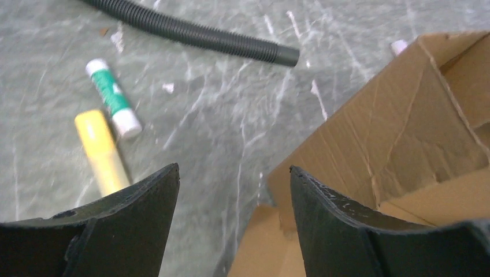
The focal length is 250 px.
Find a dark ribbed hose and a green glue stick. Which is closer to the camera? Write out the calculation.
Dark ribbed hose: pixel (177, 30), depth ≈ 27.5 cm
Green glue stick: pixel (128, 127), depth ≈ 22.7 cm
Depths: 22.7 < 27.5
Closer to the camera: green glue stick
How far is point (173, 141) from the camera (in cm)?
25.1
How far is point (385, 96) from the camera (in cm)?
12.6
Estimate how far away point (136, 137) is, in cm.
24.3
